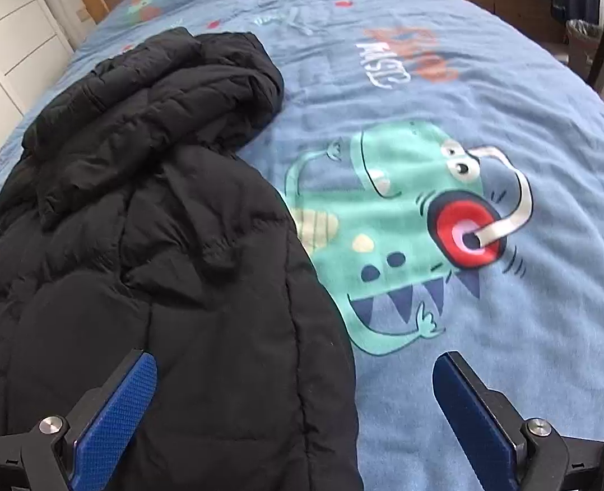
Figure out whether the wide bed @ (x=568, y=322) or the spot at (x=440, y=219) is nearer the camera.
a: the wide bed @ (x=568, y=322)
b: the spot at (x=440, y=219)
a
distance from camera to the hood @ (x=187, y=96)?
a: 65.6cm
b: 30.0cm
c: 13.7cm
b
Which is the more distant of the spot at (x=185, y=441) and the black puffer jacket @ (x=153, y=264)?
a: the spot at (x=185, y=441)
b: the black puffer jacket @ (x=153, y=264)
b
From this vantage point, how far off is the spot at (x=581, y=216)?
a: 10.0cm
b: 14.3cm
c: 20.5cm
c
